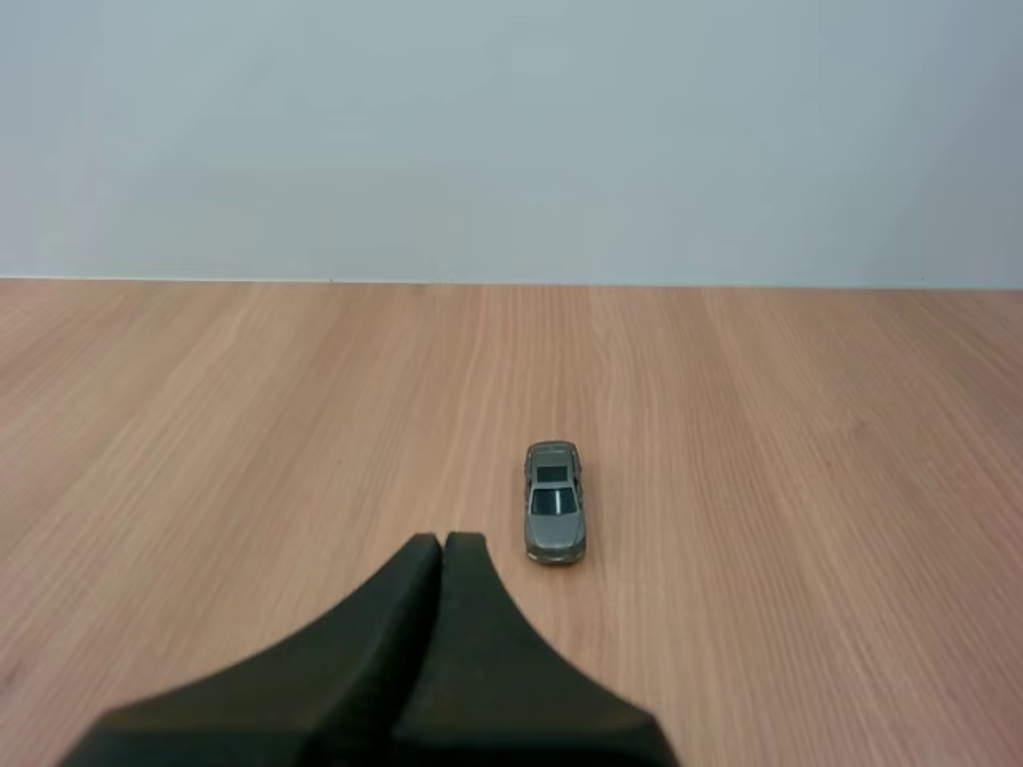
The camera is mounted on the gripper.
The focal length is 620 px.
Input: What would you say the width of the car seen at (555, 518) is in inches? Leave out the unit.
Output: 1.0
